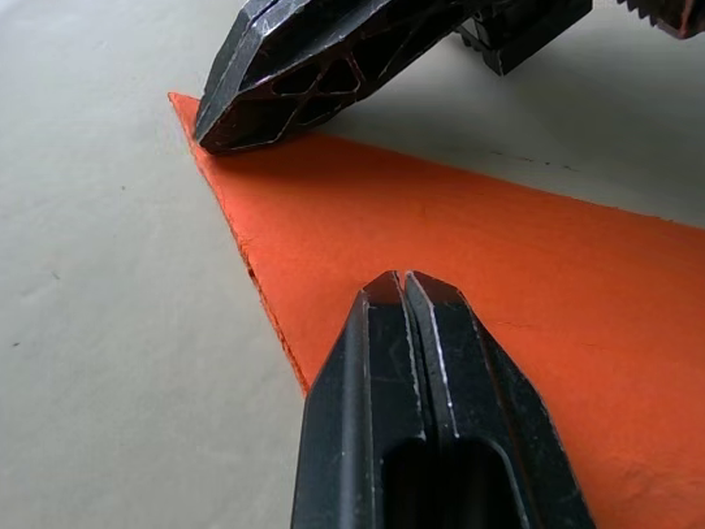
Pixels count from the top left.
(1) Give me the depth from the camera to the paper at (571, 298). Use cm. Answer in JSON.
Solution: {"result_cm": 10.3}
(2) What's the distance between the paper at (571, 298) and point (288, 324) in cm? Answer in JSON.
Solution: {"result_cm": 5.7}
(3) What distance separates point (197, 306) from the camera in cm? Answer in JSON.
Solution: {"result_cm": 10.2}
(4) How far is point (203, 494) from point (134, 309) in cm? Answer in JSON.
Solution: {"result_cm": 3.8}
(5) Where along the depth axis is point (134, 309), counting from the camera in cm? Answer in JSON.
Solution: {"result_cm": 10.2}
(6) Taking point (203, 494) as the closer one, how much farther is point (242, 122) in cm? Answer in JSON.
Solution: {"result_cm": 2.9}
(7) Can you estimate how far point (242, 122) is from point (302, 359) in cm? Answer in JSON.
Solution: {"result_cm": 5.5}
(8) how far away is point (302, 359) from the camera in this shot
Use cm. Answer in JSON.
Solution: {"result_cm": 9.6}
